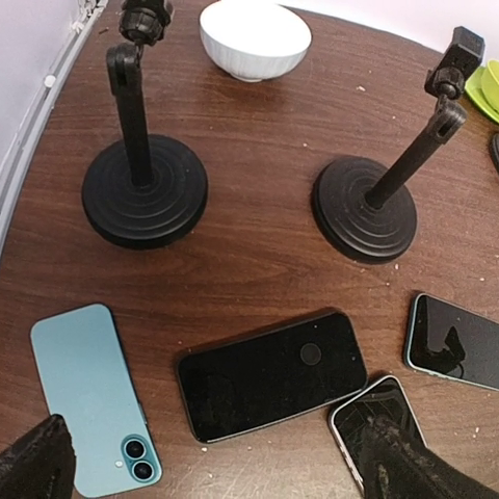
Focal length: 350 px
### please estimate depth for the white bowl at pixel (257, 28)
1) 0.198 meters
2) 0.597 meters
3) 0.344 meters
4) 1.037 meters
3

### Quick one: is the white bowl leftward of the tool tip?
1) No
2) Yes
1

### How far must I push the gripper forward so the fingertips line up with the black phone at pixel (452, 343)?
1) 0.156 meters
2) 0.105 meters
1

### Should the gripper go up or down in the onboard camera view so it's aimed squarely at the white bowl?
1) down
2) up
2

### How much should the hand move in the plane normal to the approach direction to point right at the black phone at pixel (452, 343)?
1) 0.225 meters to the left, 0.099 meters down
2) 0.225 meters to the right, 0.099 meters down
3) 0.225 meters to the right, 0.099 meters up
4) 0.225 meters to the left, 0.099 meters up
2

